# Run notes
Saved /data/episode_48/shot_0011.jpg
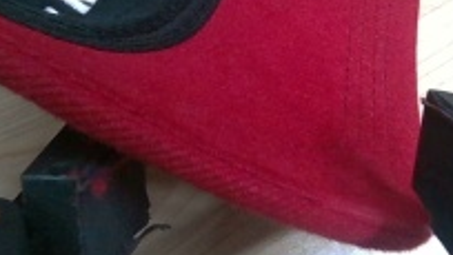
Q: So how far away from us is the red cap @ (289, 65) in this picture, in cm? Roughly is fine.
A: roughly 14 cm
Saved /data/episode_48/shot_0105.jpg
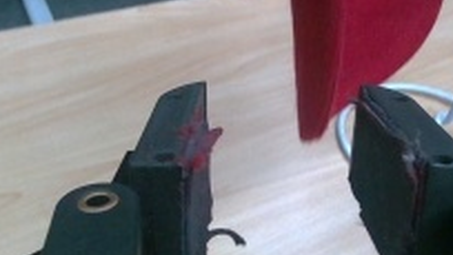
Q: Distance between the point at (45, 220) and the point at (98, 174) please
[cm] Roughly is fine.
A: roughly 5 cm
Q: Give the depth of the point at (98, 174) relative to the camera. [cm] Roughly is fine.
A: roughly 32 cm
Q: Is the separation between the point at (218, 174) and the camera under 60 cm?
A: yes
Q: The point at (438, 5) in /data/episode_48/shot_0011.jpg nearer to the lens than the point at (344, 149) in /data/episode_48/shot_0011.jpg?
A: no
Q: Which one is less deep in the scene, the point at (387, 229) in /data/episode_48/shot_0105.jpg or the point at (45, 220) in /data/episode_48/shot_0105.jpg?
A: the point at (387, 229) in /data/episode_48/shot_0105.jpg
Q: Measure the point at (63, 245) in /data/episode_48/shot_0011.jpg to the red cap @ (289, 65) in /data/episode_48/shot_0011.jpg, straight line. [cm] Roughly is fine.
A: roughly 9 cm
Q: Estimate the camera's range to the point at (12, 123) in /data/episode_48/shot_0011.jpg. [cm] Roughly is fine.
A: roughly 14 cm
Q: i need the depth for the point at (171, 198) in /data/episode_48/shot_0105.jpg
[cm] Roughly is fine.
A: roughly 8 cm
